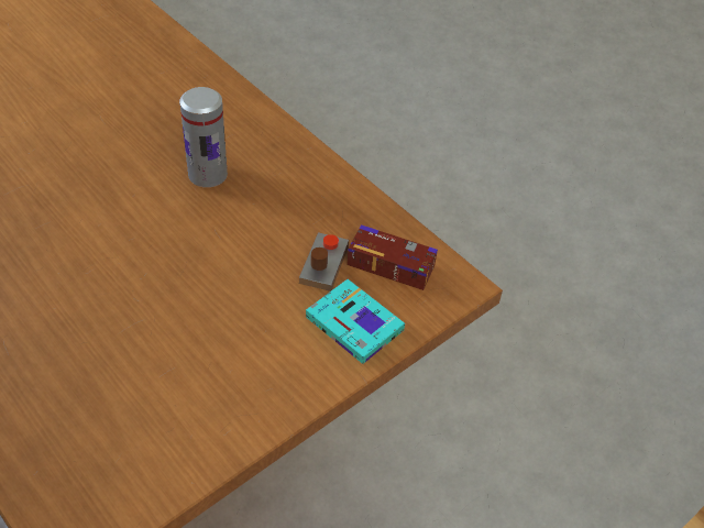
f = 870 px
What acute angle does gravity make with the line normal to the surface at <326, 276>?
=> 1°.
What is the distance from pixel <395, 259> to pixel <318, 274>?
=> 10cm.
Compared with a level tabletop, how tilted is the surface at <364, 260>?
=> 89°.
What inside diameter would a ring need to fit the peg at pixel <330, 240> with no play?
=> 2cm.
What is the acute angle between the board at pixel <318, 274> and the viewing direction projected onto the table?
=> 12°.
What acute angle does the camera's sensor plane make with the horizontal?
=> 42°.
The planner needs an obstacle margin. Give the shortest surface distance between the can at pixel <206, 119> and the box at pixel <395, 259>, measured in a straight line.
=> 21cm.
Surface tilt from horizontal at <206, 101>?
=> 1°.
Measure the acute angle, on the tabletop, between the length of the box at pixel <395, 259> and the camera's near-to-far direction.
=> 72°.
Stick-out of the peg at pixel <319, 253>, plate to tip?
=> 2cm.
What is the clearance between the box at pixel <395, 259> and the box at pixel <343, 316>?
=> 3cm.
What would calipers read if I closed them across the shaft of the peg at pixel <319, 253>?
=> 2cm.
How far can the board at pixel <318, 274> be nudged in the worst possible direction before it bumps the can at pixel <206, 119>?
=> 16cm.
